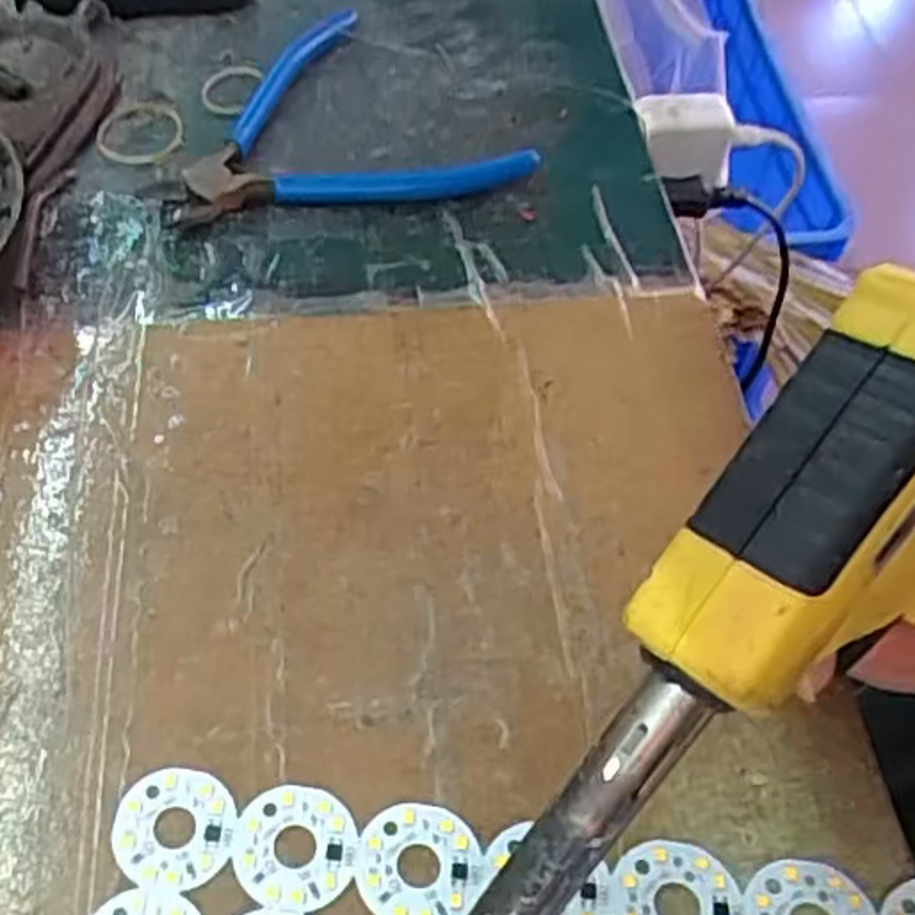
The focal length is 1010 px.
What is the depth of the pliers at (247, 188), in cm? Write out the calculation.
Opposite edges: (170, 204), (538, 169)
Physical span across the view ≈ 15.3 cm
Apparent span = √((538 - 170)² + (204 - 169)²) = 370 px
Depth = focal length · physical span / apparent span = 1010 · 15.3 / 370 = 41.8 cm
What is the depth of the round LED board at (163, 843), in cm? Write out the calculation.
Opposite edges: (110, 829), (235, 829)
Physical span across the view ≈ 3.1 cm
Apparent span = 235 - 110 = 125 px
Depth = focal length · physical span / apparent span = 1010 · 3.1 / 125 = 25.0 cm
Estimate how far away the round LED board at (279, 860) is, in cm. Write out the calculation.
Opposite edges: (294, 785), (294, 912)
Physical span across the view ≈ 3.1 cm
Apparent span = 912 - 785 = 127 px
Depth = focal length · physical span / apparent span = 1010 · 3.1 / 127 = 24.7 cm
